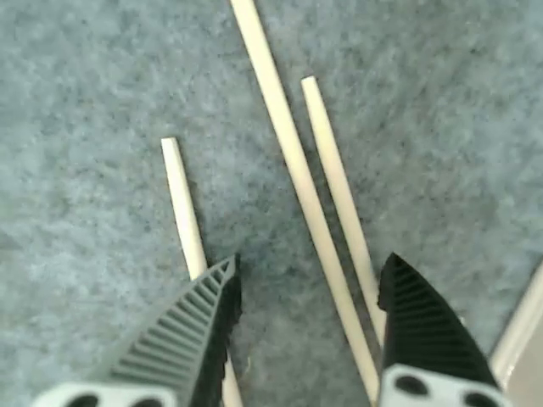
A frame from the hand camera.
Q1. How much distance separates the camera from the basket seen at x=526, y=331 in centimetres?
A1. 13.6 cm

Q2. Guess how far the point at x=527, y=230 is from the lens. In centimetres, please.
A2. 13.4 cm

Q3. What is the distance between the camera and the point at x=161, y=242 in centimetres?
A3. 11.4 cm

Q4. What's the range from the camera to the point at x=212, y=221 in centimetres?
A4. 11.5 cm

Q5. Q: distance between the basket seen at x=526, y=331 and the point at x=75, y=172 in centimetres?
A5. 15.8 cm

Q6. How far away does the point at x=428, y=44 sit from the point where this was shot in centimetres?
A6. 11.4 cm

